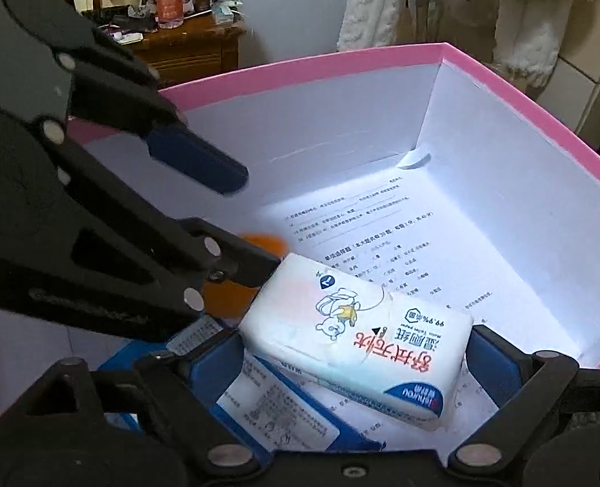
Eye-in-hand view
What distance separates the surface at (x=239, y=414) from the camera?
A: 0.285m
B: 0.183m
B
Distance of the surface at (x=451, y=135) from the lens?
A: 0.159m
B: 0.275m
B
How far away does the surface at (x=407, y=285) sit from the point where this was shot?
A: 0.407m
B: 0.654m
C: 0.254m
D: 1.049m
C
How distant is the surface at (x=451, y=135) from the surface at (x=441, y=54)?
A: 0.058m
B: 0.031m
A
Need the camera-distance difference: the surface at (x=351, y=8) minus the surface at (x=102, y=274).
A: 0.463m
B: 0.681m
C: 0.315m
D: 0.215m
B
